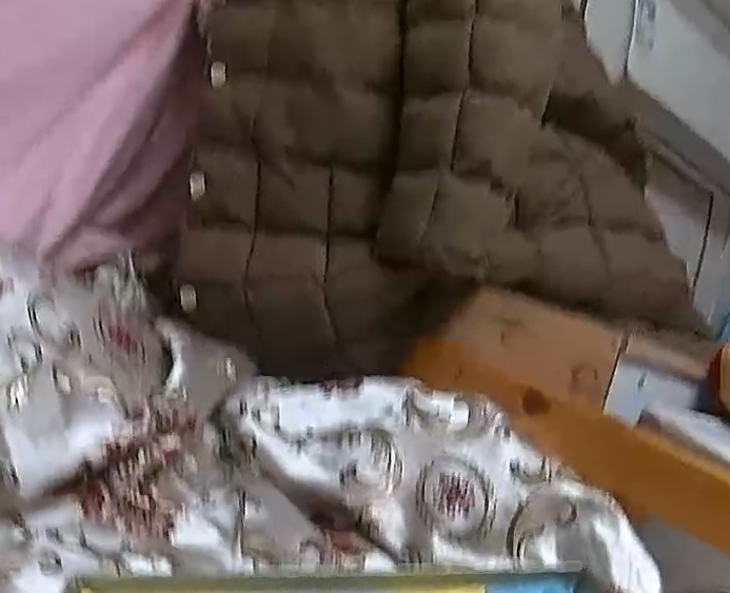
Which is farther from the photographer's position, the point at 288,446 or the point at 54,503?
the point at 288,446

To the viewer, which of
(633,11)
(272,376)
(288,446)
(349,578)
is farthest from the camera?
(633,11)

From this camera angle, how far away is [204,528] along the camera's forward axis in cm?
61.3

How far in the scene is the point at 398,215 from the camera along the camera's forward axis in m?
0.822

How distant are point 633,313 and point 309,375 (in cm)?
38.8

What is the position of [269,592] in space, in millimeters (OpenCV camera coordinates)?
(-59, 191, 485)

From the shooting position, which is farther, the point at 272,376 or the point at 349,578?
the point at 272,376

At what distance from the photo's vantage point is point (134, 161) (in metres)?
1.103

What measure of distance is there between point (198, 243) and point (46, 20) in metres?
0.405

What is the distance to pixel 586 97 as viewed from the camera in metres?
0.965

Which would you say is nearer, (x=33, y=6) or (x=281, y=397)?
(x=281, y=397)

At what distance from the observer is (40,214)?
0.994 m

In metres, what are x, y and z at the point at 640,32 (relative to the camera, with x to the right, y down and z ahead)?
(0.621, -0.595, 1.601)

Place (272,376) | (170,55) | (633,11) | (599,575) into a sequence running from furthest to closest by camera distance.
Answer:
(633,11) > (170,55) > (272,376) > (599,575)

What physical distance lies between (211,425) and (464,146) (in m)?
0.385

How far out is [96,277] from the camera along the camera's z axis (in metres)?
1.035

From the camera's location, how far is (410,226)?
0.804 m

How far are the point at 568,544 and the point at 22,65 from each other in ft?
2.893

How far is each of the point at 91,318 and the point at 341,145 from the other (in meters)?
0.350

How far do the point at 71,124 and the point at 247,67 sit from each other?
0.287m

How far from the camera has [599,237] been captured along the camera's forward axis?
3.011ft

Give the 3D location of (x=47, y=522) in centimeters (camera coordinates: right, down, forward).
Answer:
(-24.0, 16.9, 54.8)

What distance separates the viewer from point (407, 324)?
2.830ft
